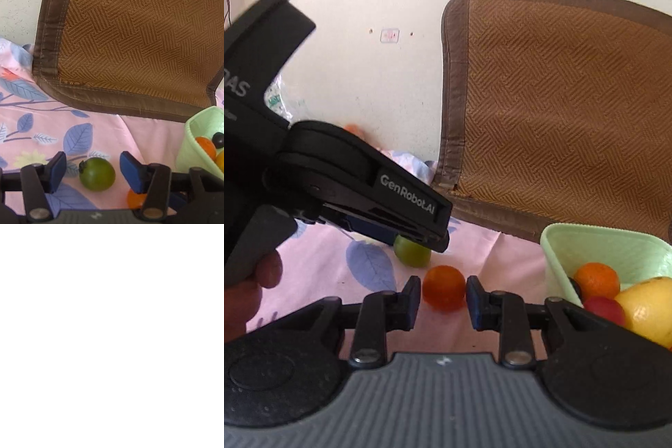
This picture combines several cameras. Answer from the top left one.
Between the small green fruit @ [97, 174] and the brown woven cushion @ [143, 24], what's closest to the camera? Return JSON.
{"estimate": "small green fruit"}
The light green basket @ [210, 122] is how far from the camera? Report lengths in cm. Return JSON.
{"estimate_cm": 27.8}
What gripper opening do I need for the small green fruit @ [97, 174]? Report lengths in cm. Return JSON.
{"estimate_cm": 2.9}
